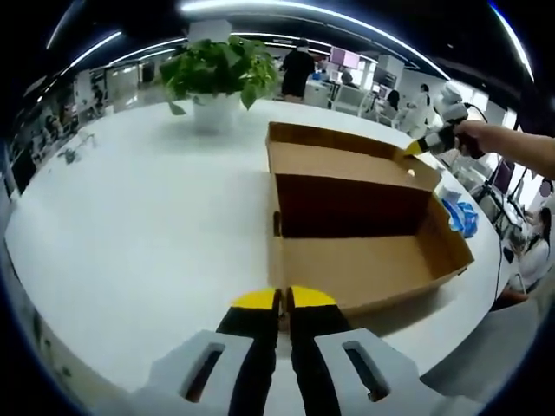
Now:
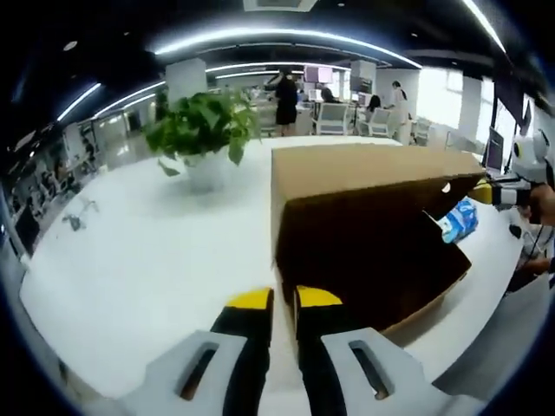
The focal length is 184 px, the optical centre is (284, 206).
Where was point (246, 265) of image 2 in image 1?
[236, 205]
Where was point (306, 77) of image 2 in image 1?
[331, 58]
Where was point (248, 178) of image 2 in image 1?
[255, 130]
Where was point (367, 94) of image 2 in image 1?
[388, 89]
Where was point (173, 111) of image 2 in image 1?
[193, 51]
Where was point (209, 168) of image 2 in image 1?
[218, 111]
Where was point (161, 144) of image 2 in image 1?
[173, 77]
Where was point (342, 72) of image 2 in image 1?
[369, 63]
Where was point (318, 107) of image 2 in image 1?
[337, 89]
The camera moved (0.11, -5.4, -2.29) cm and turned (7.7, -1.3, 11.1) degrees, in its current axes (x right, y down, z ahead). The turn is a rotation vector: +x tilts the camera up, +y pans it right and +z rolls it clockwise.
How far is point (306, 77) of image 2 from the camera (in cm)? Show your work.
Same point in image 1: (331, 58)
Lens distortion: too large to triangulate
Depth by eye ≈ 269.8 cm
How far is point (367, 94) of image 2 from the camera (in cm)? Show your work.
Same point in image 1: (388, 89)
Lens distortion: too large to triangulate
Depth by eye ≈ 309.6 cm
